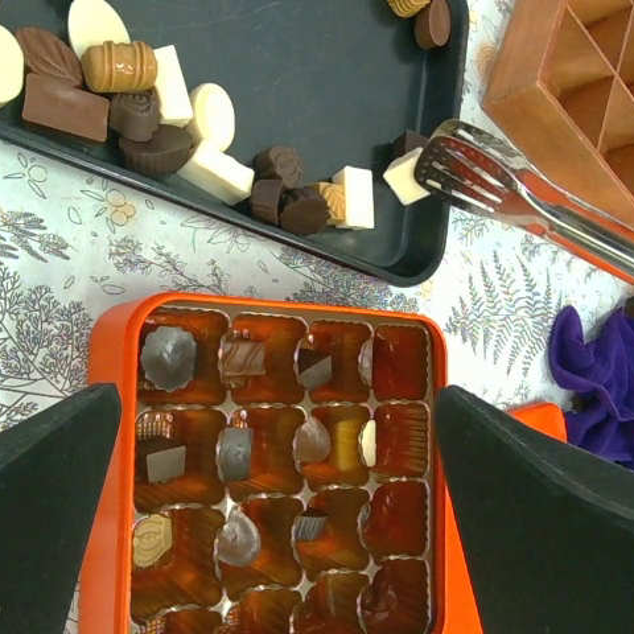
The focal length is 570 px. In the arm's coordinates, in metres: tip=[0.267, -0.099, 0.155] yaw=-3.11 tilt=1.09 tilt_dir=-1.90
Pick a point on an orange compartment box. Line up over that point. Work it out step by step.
Orange compartment box: at (322, 584)
Spot straight below the gripper: (108, 388)
Gap right in the picture ≈ 0.101 m
Gap up in the picture ≈ -0.099 m
Picture right, in the arm's axes = (cos(yaw), sin(yaw)) = (cos(-3.11), sin(-3.11)) = (-1.000, -0.032)
Picture up, in the arm's axes = (-sin(yaw), cos(yaw)) = (0.032, -1.000)
Move = gap right × picture right + gap up × picture up = 0.101 × (-1.000, -0.032) + (-0.099) × (0.032, -1.000) = (-0.104, 0.096) m
Target = tip + move = (0.267, -0.099) + (-0.104, 0.096) = (0.163, -0.003) m
Length of the move = √((-0.104)² + 0.096²) = 0.142 m
Already lined up (within 0.02 m)? 0.142 ≥ 0.02, so no
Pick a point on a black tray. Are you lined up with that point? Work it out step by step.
Black tray: at (330, 79)
Spot straight below the gripper: (108, 388)
Gap right in the picture ≈ 0.132 m
Gap up in the picture ≈ 0.194 m
Picture right, in the arm's axes = (cos(yaw), sin(yaw)) = (cos(-3.11), sin(-3.11)) = (-1.000, -0.032)
Picture up, in the arm's axes = (-sin(yaw), cos(yaw)) = (0.032, -1.000)
Move = gap right × picture right + gap up × picture up = 0.132 × (-1.000, -0.032) + 0.194 × (0.032, -1.000) = (-0.126, -0.198) m
Target = tip + move = (0.267, -0.099) + (-0.126, -0.198) = (0.141, -0.297) m
Length of the move = √((-0.126)² + (-0.198)²) = 0.235 m
Lined up (within 0.02 m)? 0.235 ≥ 0.02, so no
